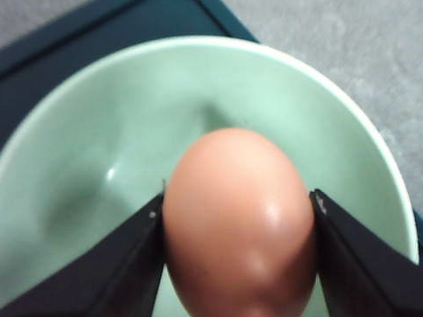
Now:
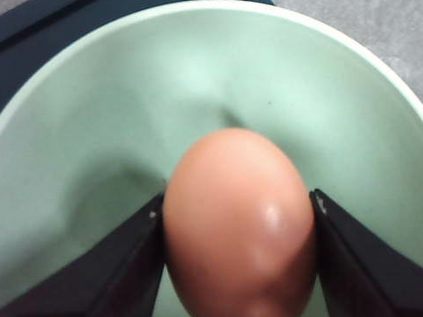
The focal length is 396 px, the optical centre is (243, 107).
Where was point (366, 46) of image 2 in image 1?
[334, 69]
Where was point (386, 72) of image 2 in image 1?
[341, 95]
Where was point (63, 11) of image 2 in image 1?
[61, 42]
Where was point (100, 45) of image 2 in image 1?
[97, 76]
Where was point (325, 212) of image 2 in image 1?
on the gripper
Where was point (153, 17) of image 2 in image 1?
[143, 51]
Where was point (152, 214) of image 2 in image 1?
on the gripper
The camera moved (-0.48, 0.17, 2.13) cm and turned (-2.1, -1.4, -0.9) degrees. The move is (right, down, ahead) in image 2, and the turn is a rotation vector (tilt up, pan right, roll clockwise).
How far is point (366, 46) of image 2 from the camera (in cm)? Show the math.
Match in image 1: (334, 69)
Lens distortion: small
Corrected for the turn = (334, 69) rotated by (2.1, 1.4, 0.9) degrees = (345, 56)
Disparity in x = 345 − 366 = -21 px
Pixels from centre = 345 − 243 = 102 px
Depth = (focal length × move right − pixels from centre × move ahead) ÷ disparity = (396 × (-0.48) − 102 × 2.13) ÷ (-21) = (-190.08 − 217.26) ÷ (-21) = -407.34 ÷ (-21) = 19.4 cm
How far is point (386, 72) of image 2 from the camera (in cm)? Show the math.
Match in image 1: (341, 95)
Lens distortion: small
Corrected for the turn = (341, 95) rotated by (2.1, 1.4, 0.9) degrees = (352, 82)
Disparity in x = 352 − 386 = -34 px
Pixels from centre = 352 − 243 = 109 px
Depth = (focal length × move right − pixels from centre × move ahead) ÷ disparity = (396 × (-0.48) − 109 × 2.13) ÷ (-34) = (-190.08 − 232.17) ÷ (-34) = -422.25 ÷ (-34) = 12.4 cm
